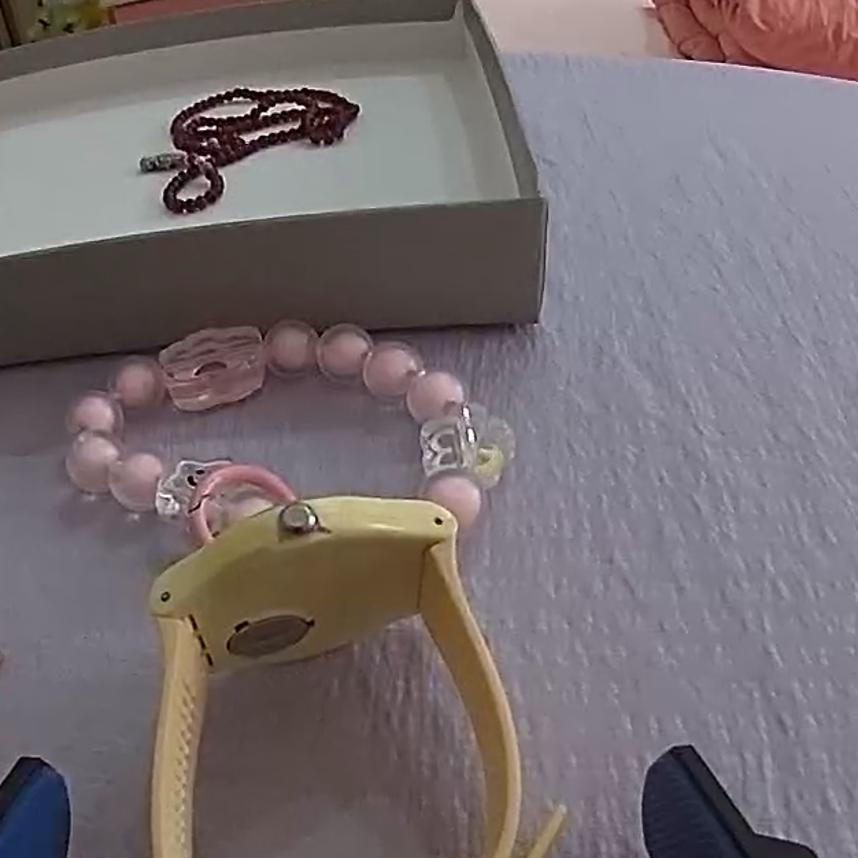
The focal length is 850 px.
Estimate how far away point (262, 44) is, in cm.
31.9
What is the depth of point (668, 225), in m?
0.227
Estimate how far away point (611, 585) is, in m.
0.150
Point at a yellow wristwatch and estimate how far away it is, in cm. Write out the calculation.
Position in the image: (309, 577)
Endpoints: (151, 840), (507, 705)
Span in pixels = √((507 - 151)² + (840 - 705)²) = 381 px
True span ≈ 5.1 cm
Depth = focal length × true span / span in pixels = 850 × 5.1 / 381 = 11.4 cm
